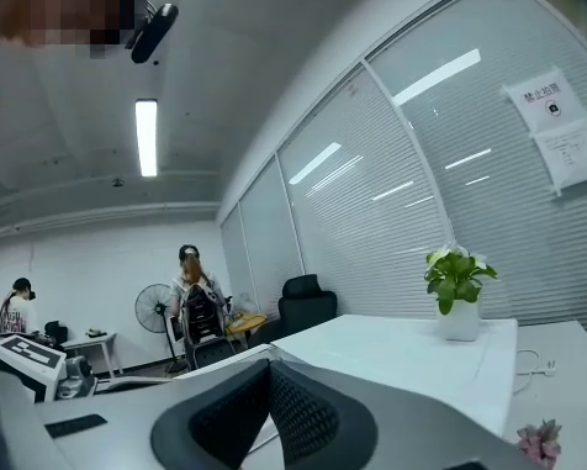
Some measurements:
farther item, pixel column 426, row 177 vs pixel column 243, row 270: pixel column 243, row 270
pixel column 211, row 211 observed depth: 385 cm
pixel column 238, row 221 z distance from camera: 292 cm
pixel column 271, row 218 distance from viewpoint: 212 cm
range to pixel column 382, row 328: 37 cm
